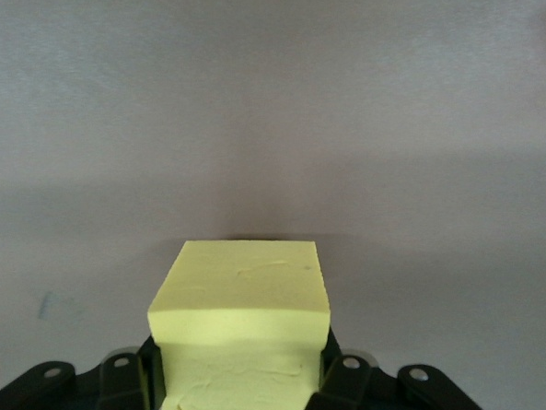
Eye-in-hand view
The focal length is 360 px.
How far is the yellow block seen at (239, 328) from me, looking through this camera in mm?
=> 125 millimetres
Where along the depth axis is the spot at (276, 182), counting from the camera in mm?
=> 189 millimetres
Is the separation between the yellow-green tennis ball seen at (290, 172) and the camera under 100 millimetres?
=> There isn't a yellow-green tennis ball in this view.
